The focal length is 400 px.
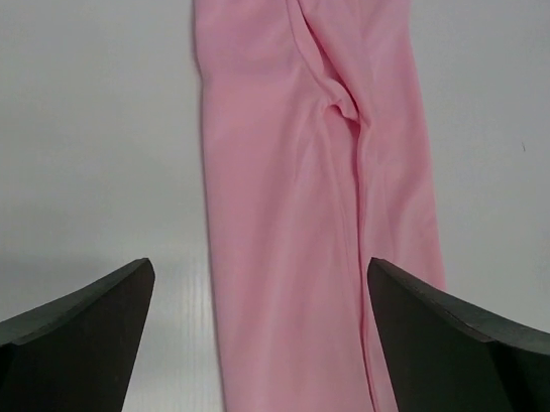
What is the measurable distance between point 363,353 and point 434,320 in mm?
246

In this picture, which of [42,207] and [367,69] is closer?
[42,207]

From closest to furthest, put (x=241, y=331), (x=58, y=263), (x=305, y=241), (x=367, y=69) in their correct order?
(x=58, y=263) → (x=241, y=331) → (x=305, y=241) → (x=367, y=69)

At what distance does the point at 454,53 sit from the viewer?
43.5cm

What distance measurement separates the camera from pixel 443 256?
0.371 m

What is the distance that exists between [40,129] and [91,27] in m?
0.083

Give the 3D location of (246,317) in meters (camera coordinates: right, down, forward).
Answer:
(-0.020, 0.079, 0.275)

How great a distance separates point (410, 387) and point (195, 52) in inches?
10.68

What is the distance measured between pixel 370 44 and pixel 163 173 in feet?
0.771

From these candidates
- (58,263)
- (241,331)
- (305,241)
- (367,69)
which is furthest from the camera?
(367,69)

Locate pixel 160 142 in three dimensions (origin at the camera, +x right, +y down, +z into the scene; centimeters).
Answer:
(-8.0, -4.4, 27.7)

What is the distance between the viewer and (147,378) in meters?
0.244

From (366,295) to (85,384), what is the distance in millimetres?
265

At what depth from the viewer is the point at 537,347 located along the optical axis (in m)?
0.068

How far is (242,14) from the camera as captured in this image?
0.318 metres

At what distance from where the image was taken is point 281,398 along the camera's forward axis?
0.274 m

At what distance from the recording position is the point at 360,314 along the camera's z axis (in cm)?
32.1

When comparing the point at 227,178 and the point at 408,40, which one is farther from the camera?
the point at 408,40

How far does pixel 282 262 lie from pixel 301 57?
0.170 m

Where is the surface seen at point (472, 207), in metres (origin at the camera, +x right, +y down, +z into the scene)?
(0.198, 0.001, 0.400)

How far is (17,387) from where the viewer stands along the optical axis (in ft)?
0.218

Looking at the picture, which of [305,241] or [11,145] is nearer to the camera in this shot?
[11,145]

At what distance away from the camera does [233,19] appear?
313mm
